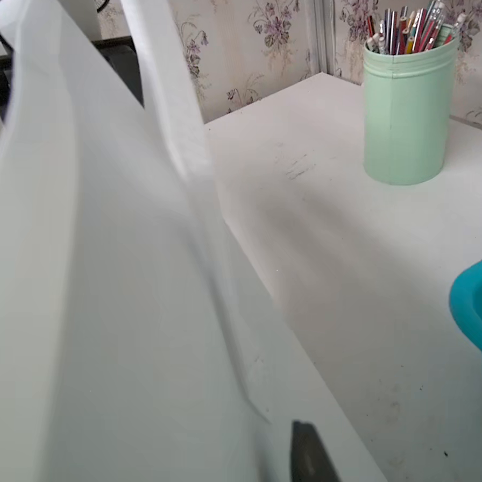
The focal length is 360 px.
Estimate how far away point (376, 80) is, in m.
0.418
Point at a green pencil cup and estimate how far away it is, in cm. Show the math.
Pixel: (408, 83)
Edges: (410, 54), (410, 184)
Apparent size = 184 - 54 = 130 px
True size ≈ 14.9 cm
Depth = focal length × true size / apparent size = 360 × 14.9 / 130 = 41.3 cm
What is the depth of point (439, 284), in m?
0.359
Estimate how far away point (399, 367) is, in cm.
30.8
